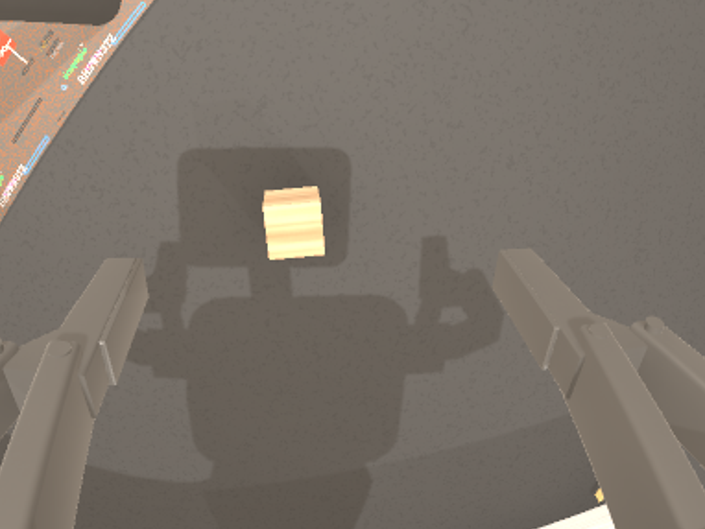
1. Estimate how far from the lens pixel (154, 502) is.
26.4 centimeters
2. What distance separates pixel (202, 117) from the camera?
18.6 centimeters
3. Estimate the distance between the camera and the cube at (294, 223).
18.6 centimeters
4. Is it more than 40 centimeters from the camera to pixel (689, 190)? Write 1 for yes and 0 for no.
0
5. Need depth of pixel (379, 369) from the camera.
24.0 centimeters
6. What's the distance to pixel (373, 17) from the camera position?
17.9 centimeters
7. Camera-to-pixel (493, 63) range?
19.1 centimeters
